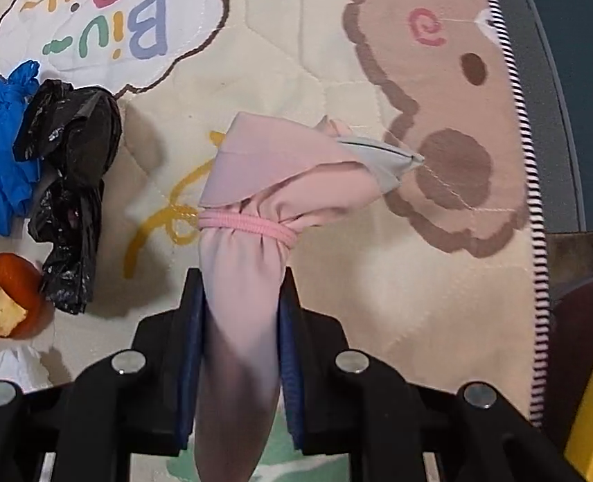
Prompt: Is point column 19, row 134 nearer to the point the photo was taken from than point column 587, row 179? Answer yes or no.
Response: Yes.

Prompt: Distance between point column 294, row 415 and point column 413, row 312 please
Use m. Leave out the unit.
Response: 0.112

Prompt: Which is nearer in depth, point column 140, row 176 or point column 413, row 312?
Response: point column 413, row 312

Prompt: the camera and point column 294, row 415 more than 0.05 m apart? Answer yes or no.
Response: Yes.

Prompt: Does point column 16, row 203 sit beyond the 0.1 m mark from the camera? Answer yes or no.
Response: Yes.

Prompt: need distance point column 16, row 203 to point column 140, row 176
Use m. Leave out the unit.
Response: 0.077

